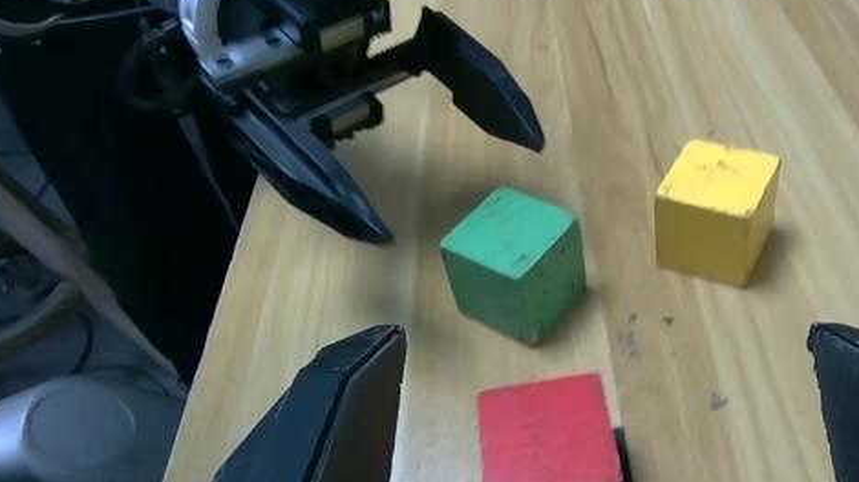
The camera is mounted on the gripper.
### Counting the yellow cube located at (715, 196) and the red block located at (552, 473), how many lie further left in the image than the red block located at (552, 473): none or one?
None.

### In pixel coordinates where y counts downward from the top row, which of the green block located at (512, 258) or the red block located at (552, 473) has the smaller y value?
The green block.

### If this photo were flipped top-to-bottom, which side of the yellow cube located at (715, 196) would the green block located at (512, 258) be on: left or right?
Left.

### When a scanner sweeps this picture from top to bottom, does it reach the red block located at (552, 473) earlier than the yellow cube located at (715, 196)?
No.

